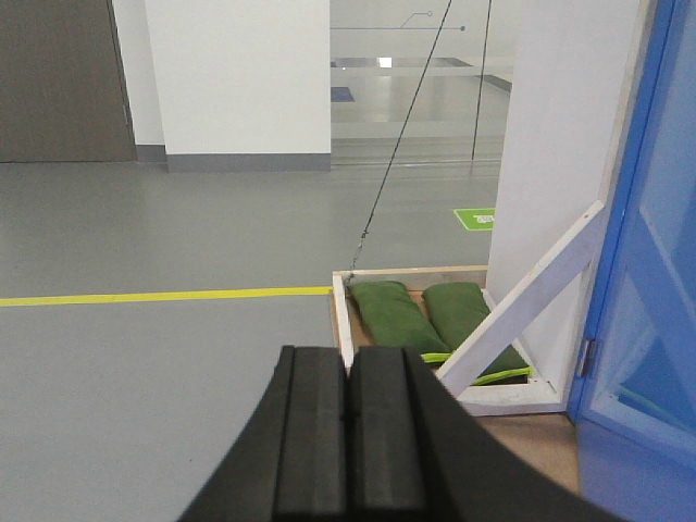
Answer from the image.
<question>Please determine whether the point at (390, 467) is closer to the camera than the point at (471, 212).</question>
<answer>Yes.</answer>
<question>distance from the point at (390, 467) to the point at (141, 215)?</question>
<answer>Approximately 276 cm.</answer>
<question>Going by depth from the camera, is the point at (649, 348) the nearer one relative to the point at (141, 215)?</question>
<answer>Yes.</answer>
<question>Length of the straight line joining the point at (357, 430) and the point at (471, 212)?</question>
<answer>Approximately 268 cm.</answer>
